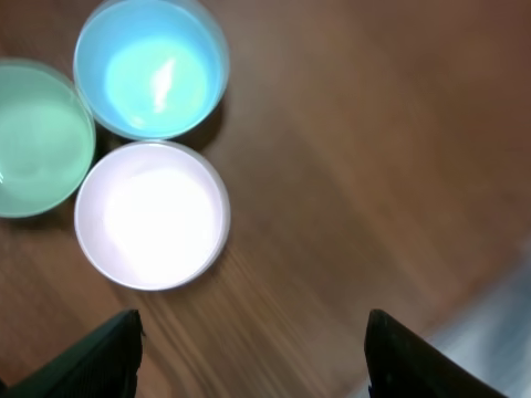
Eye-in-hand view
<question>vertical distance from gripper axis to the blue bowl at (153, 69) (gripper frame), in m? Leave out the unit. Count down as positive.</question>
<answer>-0.035</answer>
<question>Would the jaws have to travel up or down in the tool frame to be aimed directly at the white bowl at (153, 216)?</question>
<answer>down</answer>
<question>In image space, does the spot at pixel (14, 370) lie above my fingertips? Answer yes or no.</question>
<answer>No.</answer>
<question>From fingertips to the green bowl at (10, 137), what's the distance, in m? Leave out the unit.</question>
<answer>0.323</answer>
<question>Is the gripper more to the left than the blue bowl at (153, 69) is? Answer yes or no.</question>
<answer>No.</answer>
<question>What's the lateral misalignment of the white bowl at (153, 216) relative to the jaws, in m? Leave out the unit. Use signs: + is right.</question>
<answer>-0.095</answer>
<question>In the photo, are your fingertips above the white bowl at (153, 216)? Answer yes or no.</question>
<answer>No.</answer>
